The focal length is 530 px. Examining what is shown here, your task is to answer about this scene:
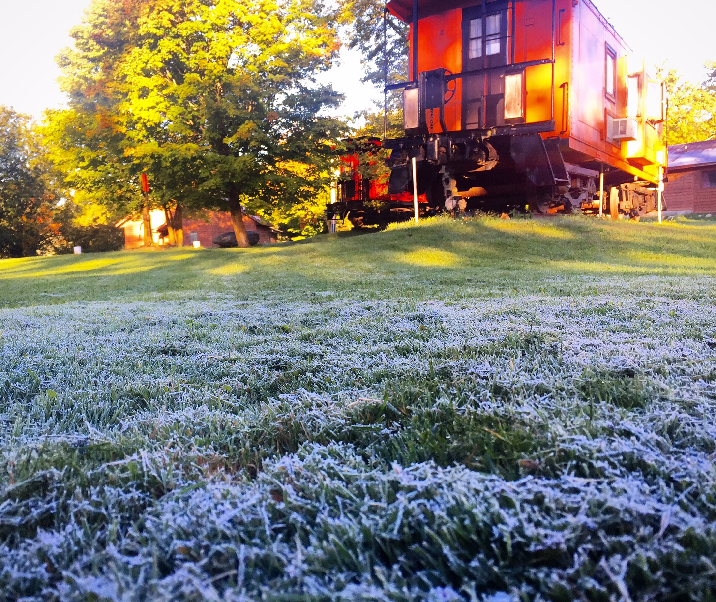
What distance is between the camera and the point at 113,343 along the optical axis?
102 inches

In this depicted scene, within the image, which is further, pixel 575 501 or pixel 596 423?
pixel 596 423

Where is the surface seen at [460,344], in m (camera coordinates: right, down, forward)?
(0.41, 0.17, 2.13)

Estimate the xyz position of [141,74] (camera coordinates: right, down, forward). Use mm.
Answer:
(-6968, -7284, 16969)

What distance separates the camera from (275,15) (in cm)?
1748

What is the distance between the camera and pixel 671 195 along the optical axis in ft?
87.2

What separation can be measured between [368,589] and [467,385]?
902mm

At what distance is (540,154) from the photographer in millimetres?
8711

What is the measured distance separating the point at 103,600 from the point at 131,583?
4 centimetres

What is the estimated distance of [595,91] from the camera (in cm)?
996

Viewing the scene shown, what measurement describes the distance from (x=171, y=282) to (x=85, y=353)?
19.3 ft

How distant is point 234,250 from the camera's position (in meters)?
15.3

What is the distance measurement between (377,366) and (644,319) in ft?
5.09

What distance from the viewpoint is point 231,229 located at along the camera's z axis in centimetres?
3806

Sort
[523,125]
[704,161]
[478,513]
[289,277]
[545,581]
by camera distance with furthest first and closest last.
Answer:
[704,161] > [523,125] > [289,277] > [478,513] > [545,581]

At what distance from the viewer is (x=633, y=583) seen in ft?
2.25

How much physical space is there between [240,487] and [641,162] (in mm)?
14375

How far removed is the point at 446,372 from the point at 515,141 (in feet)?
26.7

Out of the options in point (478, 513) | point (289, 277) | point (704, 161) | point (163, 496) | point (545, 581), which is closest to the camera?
point (545, 581)

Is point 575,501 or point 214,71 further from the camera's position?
point 214,71

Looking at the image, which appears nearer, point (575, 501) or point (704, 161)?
point (575, 501)

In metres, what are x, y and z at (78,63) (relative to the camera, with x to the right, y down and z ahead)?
(-12.08, -10.30, 22.84)

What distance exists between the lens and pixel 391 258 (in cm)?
897
